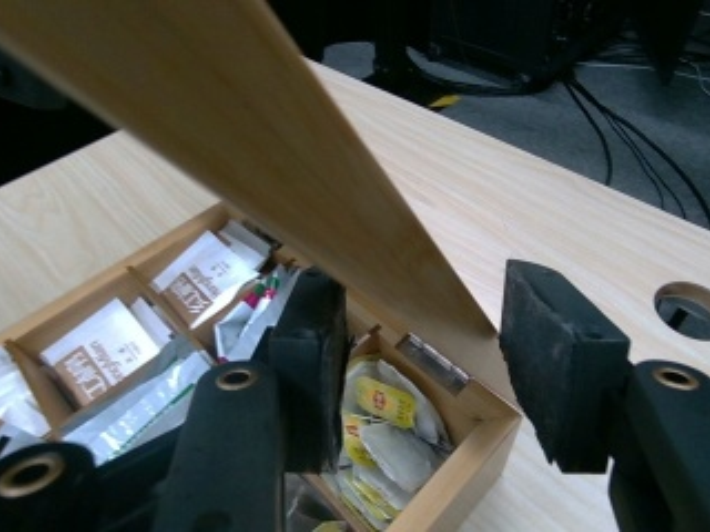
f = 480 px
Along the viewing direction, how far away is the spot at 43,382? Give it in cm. That's 26.1 centimetres.
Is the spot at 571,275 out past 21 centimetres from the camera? Yep.
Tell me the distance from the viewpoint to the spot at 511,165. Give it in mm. Around 438 millimetres.
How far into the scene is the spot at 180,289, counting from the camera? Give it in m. Around 0.291 metres.
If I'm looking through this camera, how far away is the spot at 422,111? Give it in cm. Somewhere near 51.3 centimetres.
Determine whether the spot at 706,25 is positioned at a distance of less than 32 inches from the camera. Nope.
